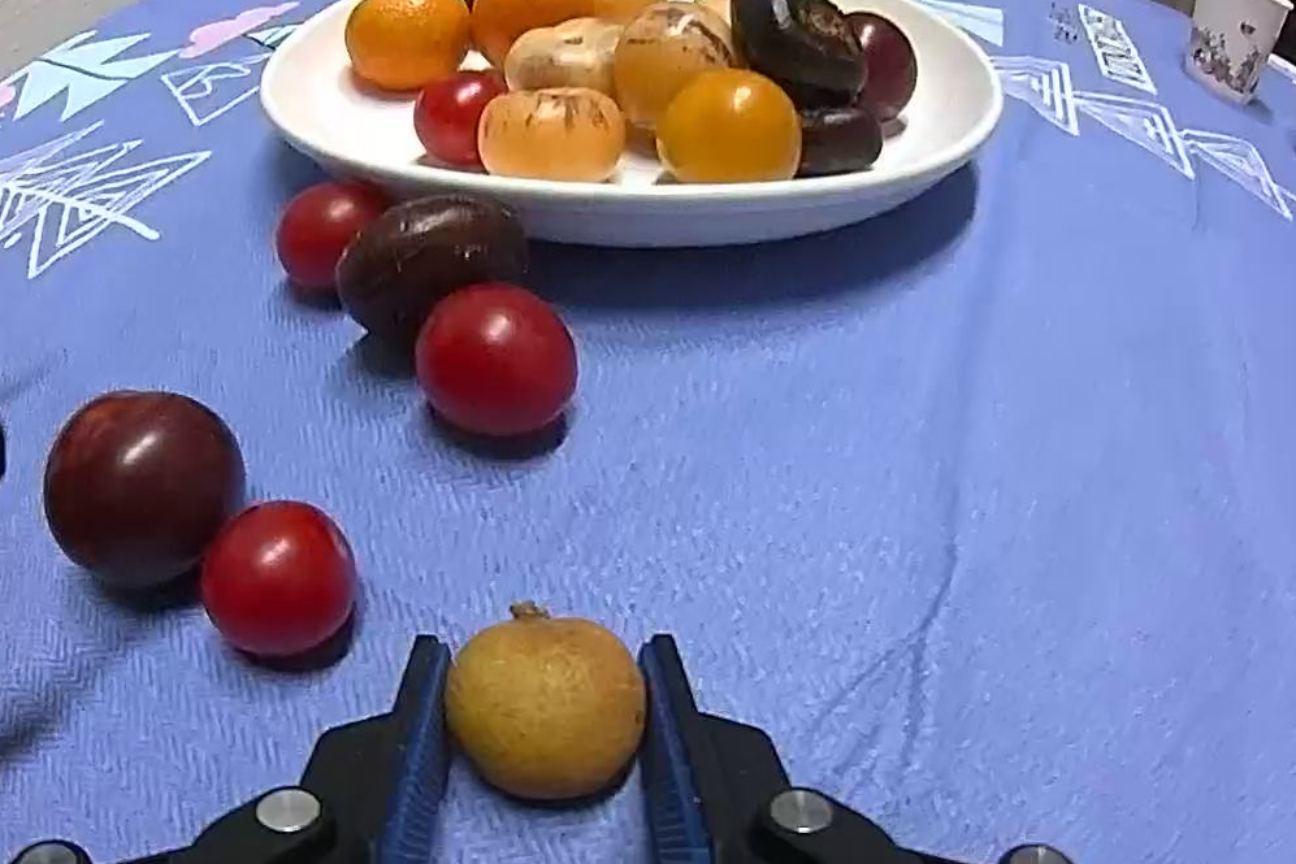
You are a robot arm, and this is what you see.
- Quick check: width of the red tomato at <490, 351> (inches)? Digits only.
= 1.2
- Give me the range from the camera to the red tomato at <490, 351>. Measure in inches. Digits only.
= 6.0
- Which one is more distant from the lens: the small brown-yellow fruit at <541, 697> or the dark passion fruit at <433, 244>?
= dark passion fruit
